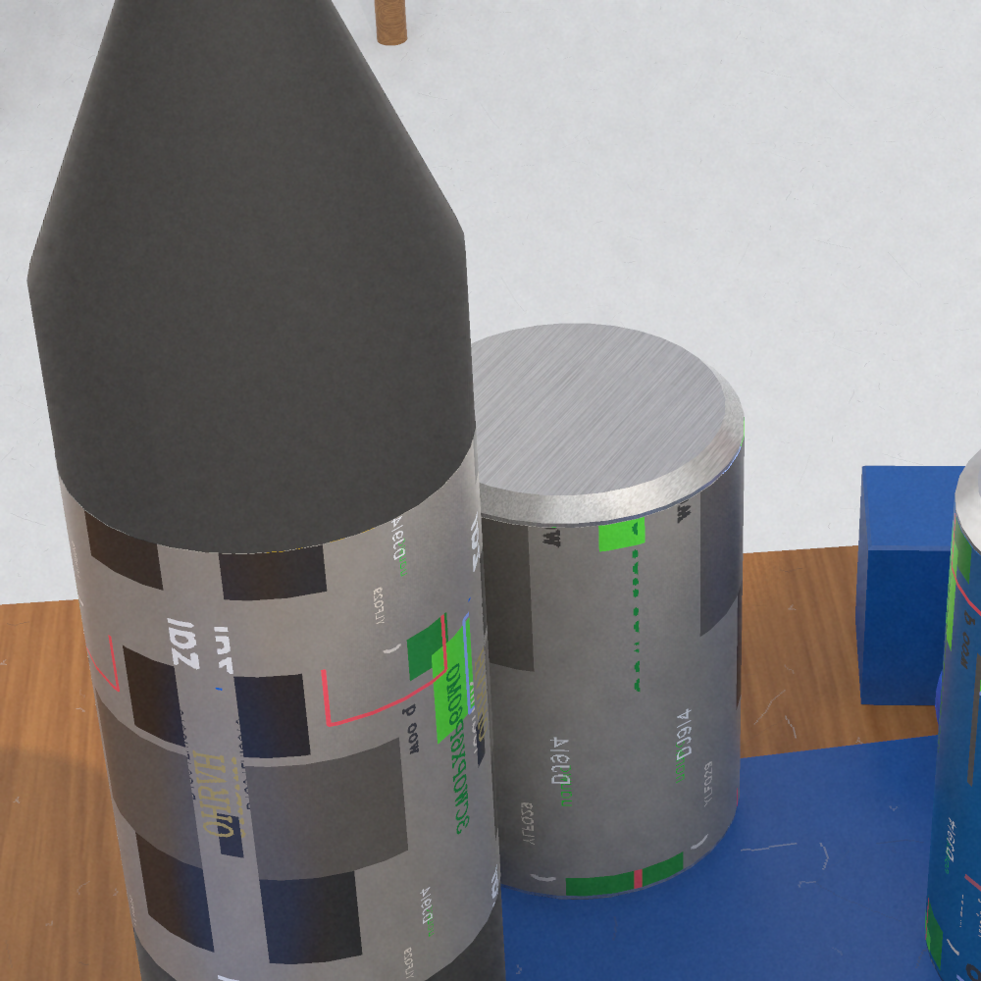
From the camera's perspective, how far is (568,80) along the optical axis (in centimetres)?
236.1

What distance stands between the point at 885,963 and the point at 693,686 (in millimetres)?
74

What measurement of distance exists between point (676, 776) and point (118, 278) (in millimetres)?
200

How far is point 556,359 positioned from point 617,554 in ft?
0.185

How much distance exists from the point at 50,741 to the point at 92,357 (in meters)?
0.229

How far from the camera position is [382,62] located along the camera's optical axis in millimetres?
2408

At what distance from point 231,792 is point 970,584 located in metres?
0.144

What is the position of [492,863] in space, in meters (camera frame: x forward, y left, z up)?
(0.532, 0.000, -0.074)

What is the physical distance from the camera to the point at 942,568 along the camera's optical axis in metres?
0.620

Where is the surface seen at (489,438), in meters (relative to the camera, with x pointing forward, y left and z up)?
(0.550, 0.000, 0.011)

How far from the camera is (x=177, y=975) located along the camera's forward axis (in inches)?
20.56

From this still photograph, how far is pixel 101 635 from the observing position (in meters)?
0.482

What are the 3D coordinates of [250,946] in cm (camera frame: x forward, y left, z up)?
(50.6, 4.5, -8.6)

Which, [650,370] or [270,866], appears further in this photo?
[650,370]

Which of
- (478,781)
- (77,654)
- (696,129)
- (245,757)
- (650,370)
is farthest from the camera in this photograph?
(696,129)

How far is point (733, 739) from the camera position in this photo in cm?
59.3

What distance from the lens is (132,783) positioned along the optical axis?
499 millimetres

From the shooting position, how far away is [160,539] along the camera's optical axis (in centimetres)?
45.4

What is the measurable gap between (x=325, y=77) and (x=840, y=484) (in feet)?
4.696

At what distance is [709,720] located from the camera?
57.7 centimetres

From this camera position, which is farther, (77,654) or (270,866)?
(77,654)

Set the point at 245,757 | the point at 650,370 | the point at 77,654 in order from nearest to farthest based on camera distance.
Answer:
the point at 245,757 → the point at 650,370 → the point at 77,654
